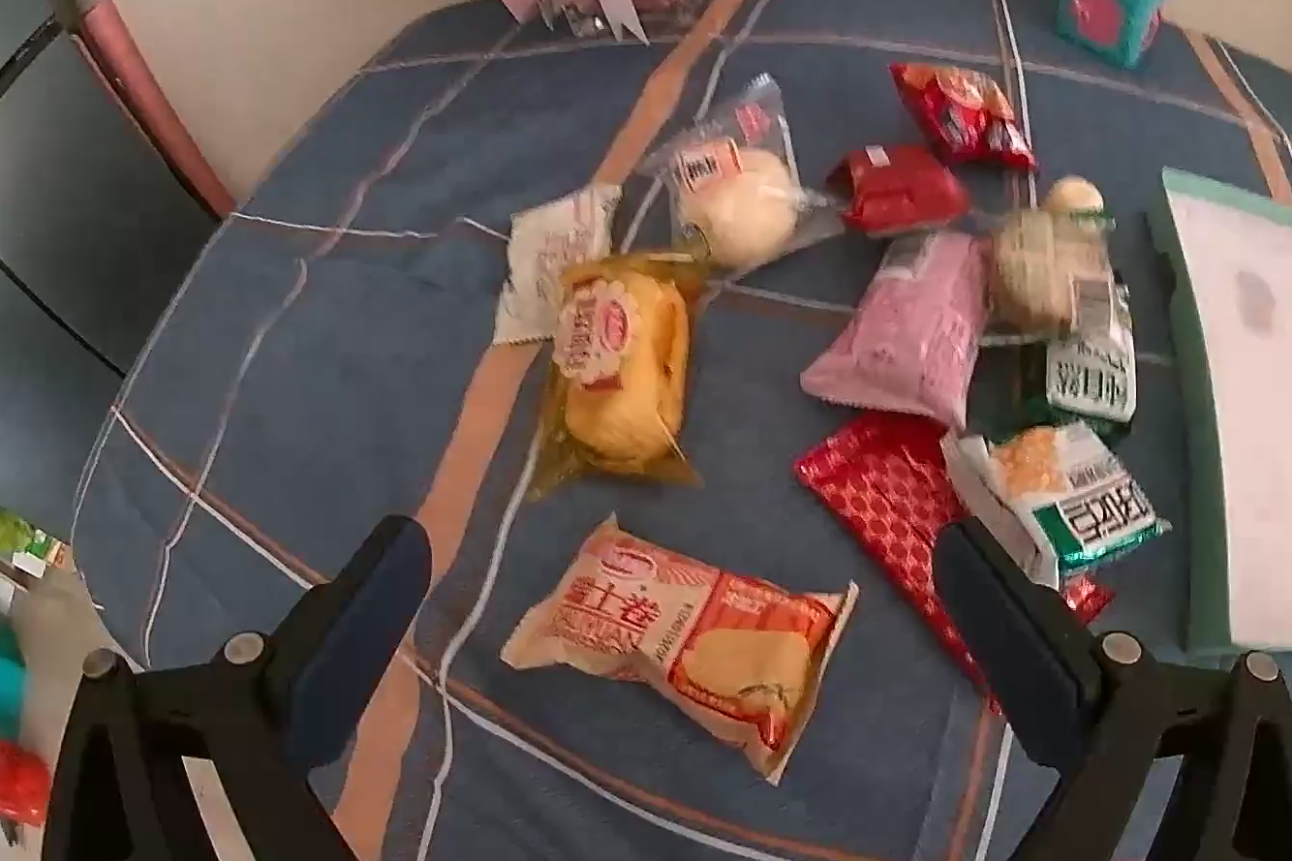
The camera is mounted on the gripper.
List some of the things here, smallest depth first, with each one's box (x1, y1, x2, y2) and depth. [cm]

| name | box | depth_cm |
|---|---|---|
| orange bread roll package | [501, 516, 858, 784] | 15.0 |
| green white snack packet | [991, 421, 1170, 575] | 15.3 |
| green white snack packet | [1022, 285, 1136, 440] | 18.5 |
| clear plastic wrapped bun | [993, 209, 1115, 340] | 18.6 |
| pink snack package | [801, 231, 989, 431] | 19.5 |
| red snack packet | [794, 412, 1113, 694] | 19.8 |
| yellow cake package | [532, 252, 704, 496] | 20.1 |
| red snack packet | [826, 144, 970, 237] | 22.3 |
| clear plastic wrapped bun | [677, 148, 804, 270] | 24.1 |
| red snack packet | [890, 63, 1035, 169] | 24.5 |
| white snack packet | [493, 184, 621, 344] | 28.6 |

